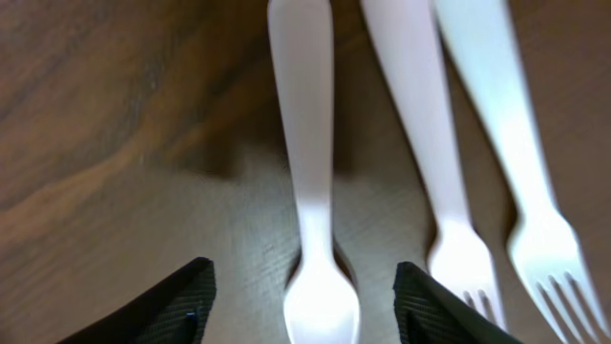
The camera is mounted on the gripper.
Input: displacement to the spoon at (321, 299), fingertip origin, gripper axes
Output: The spoon at (321, 299) is 0.8 centimetres right, 3.8 centimetres down and 2.9 centimetres forward.
